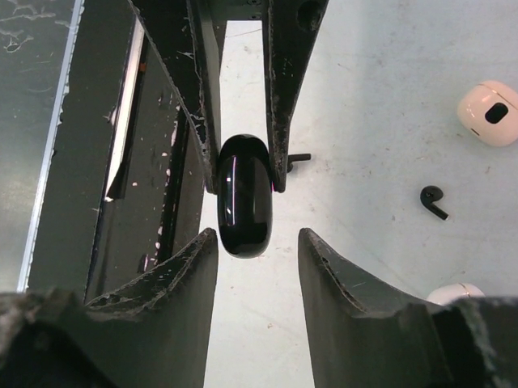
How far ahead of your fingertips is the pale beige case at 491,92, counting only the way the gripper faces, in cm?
Roughly 16.0 cm ahead of the tips.
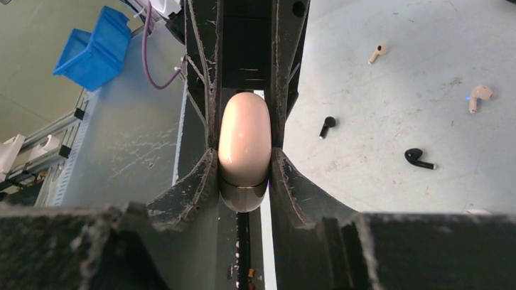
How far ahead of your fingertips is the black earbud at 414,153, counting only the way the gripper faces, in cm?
Roughly 9.8 cm ahead of the tips.
